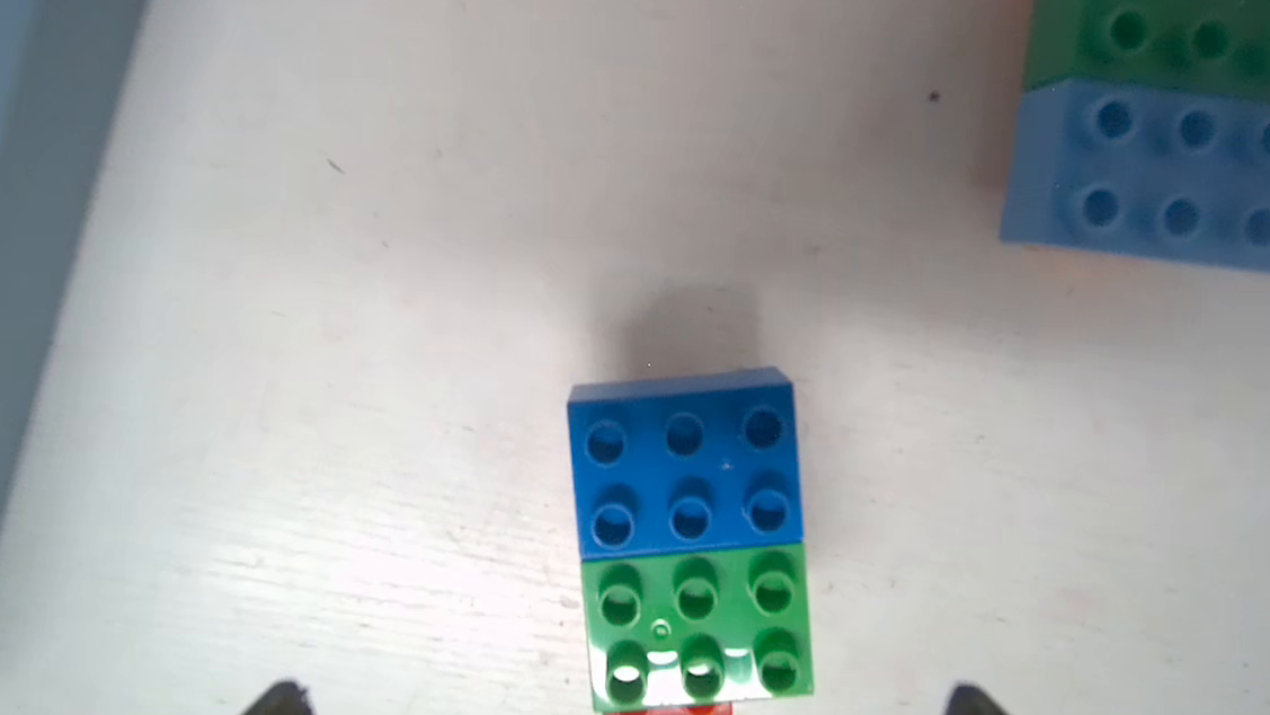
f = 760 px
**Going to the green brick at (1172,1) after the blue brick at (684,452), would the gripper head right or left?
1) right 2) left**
1) right

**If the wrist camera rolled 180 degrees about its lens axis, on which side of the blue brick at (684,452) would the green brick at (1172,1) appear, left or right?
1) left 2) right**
1) left

